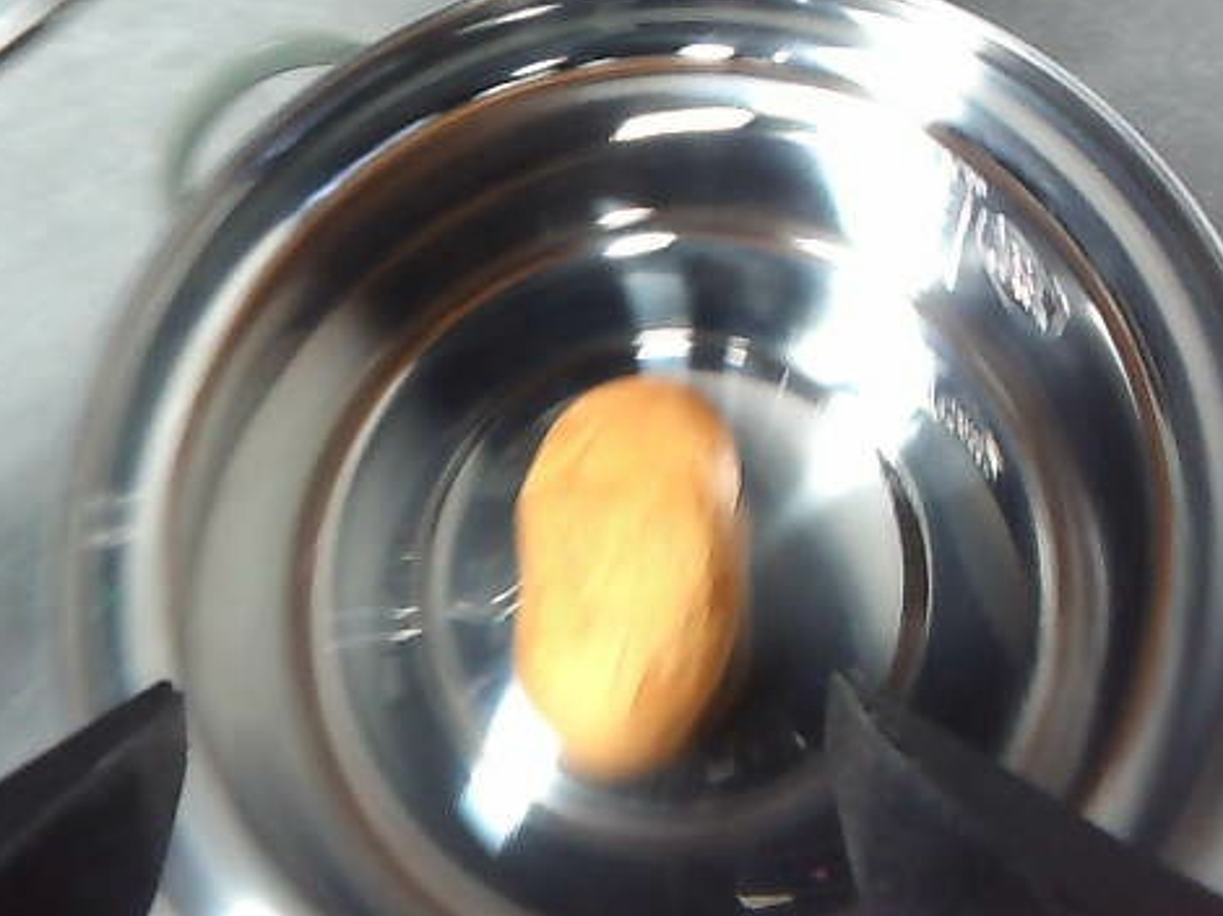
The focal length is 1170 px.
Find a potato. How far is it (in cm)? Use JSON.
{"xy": [631, 542], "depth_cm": 25.6}
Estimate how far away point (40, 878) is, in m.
0.092
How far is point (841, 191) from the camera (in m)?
0.270
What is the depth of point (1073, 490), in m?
0.244
